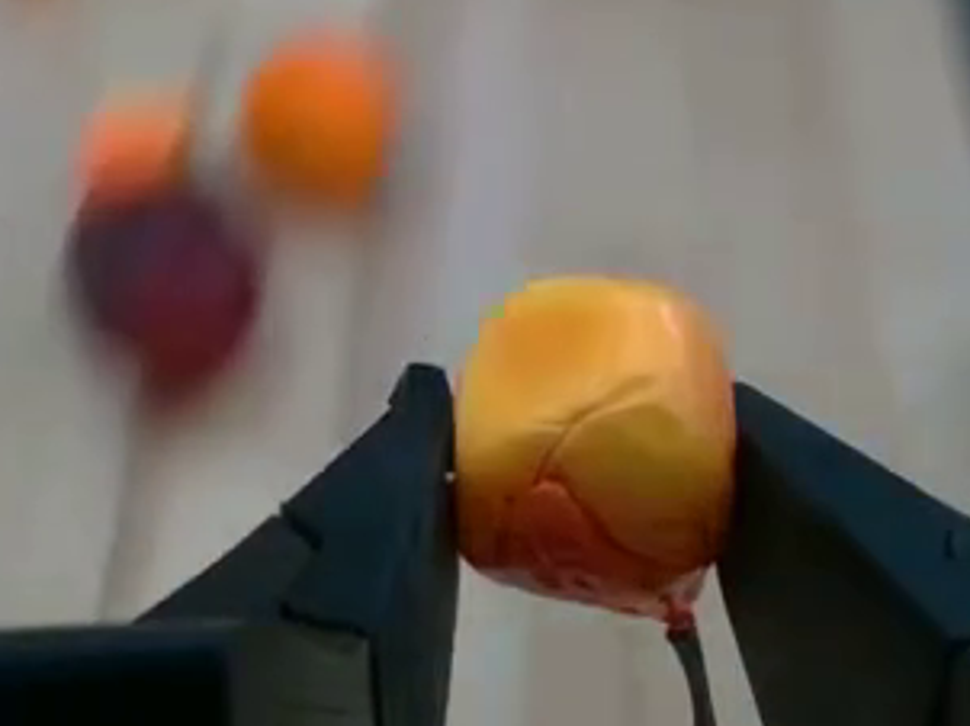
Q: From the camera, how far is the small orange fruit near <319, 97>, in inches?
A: ~9.9 in
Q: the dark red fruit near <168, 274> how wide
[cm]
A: ~3.5 cm
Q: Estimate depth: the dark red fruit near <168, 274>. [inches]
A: ~8.6 in
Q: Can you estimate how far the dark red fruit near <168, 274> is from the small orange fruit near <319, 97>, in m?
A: ~0.059 m
